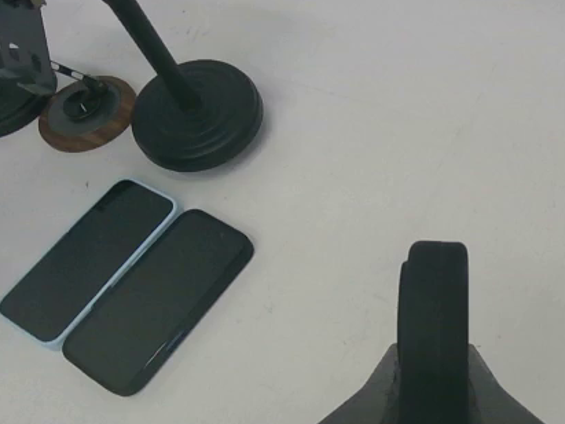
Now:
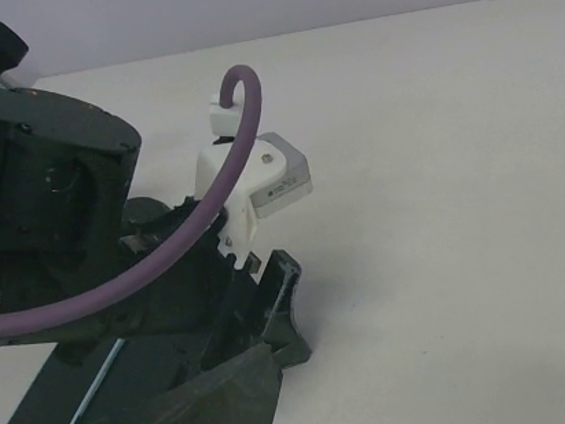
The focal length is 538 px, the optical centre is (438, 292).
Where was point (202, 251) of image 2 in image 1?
moved
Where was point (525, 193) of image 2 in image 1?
out of view
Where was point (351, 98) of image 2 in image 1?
[469, 38]
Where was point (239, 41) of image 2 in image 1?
out of view
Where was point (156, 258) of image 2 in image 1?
moved
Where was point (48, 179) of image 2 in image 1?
moved
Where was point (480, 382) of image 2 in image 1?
[525, 396]
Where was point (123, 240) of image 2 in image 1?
moved
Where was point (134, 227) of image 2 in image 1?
moved
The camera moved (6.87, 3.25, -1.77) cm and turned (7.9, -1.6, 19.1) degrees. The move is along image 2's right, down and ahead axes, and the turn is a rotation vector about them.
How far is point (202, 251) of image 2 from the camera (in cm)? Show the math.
Match in image 1: it moved, so can't triangulate
Depth by eye ≈ 31.2 cm
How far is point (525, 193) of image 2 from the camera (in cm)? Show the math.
Match in image 1: out of view, so can't triangulate
Depth by eye ≈ 44.8 cm
